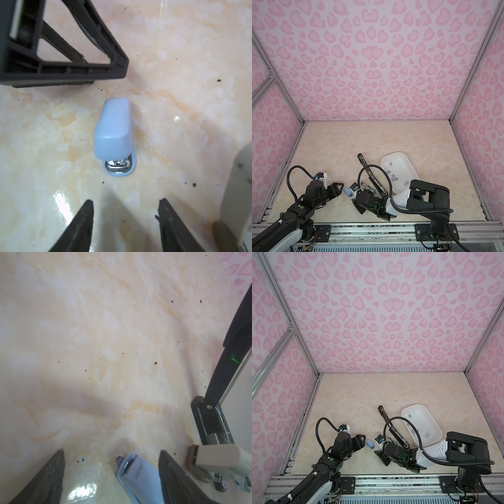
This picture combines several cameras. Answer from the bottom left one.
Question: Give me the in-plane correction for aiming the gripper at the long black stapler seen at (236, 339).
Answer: That's 14.1 cm right and 5.4 cm up.

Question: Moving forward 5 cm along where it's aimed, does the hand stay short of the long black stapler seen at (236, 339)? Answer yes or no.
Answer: yes

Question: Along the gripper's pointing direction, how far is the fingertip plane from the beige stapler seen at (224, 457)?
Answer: Estimated 2.8 cm.

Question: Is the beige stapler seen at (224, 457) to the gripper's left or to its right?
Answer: The answer is right.

